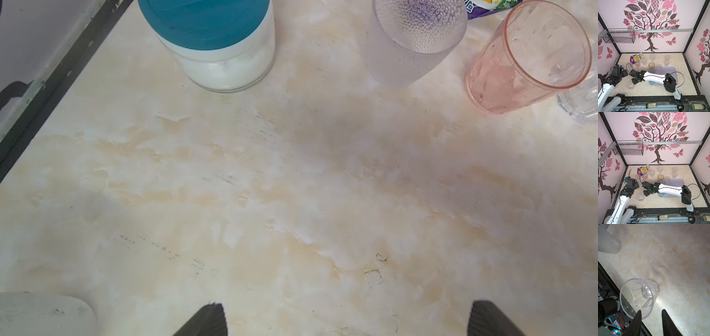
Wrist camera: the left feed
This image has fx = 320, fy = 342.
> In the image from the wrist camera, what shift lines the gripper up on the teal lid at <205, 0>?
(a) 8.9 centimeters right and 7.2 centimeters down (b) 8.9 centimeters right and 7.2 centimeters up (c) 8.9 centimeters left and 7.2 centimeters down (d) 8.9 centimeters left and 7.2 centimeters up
d
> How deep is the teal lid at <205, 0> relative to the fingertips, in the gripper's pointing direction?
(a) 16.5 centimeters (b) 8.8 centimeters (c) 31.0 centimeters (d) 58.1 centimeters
a
